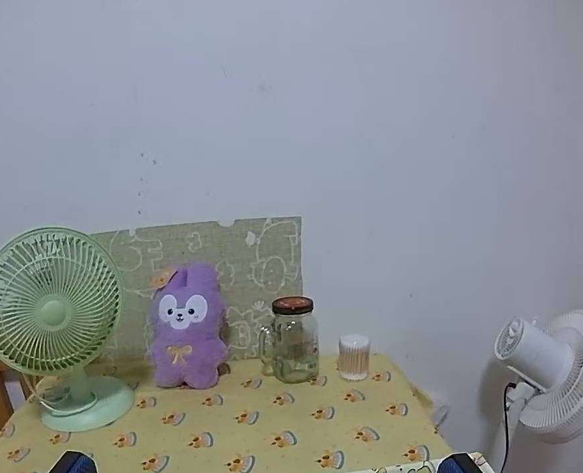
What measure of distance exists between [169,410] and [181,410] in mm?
21

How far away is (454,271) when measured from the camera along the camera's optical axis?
0.819 meters

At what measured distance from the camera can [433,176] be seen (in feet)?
2.601

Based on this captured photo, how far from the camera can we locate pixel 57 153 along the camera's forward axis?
0.708m

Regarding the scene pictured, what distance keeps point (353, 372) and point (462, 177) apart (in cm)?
45.5

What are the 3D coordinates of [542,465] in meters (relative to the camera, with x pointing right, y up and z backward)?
(0.788, -0.629, -0.927)

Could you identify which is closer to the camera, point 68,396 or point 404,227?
point 68,396

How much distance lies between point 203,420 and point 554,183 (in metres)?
0.899

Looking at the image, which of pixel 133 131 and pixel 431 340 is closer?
pixel 133 131

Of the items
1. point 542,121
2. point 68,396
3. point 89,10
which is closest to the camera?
point 68,396

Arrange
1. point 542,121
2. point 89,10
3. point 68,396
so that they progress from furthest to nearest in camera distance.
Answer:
point 542,121 > point 89,10 > point 68,396

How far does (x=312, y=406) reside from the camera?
1.967 feet

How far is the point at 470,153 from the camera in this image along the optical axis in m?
0.795

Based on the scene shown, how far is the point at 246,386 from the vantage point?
26.63 inches

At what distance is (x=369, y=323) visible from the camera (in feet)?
2.666

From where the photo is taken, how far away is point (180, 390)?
0.665m

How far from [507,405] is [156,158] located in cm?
84.7

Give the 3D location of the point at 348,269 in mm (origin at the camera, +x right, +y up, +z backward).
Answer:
(110, -63, -797)

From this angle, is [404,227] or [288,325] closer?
[288,325]

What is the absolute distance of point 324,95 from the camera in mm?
755

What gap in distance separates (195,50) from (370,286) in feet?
1.887

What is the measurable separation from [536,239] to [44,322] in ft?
3.182

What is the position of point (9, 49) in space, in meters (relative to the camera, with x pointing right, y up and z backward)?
(-0.571, 0.450, -0.662)
